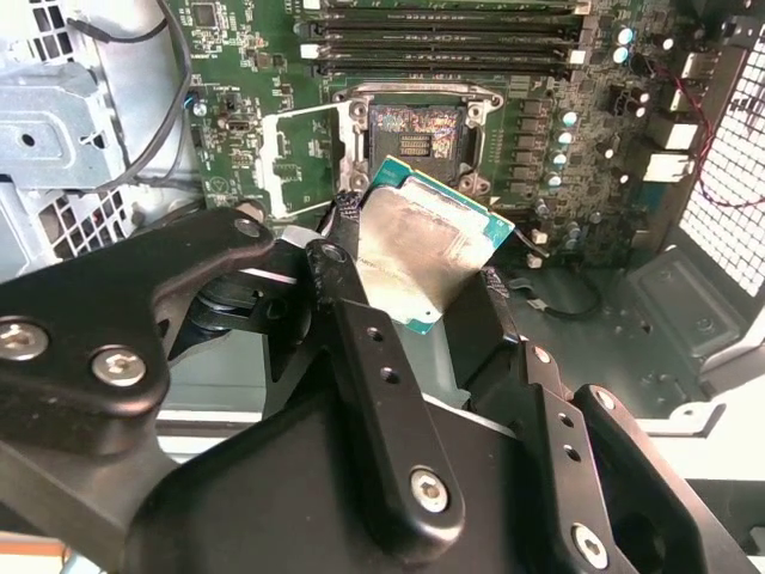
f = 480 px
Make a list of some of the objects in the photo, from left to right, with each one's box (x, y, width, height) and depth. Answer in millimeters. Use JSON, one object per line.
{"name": "black cable", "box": [67, 18, 100, 26], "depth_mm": 269}
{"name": "black cable", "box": [92, 0, 100, 193], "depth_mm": 249}
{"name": "black cable", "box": [134, 110, 55, 78], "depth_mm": 336}
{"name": "green motherboard", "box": [175, 0, 502, 264], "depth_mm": 283}
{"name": "black cable", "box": [508, 268, 96, 52], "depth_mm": 324}
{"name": "red thin wire", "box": [654, 65, 111, 144], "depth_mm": 262}

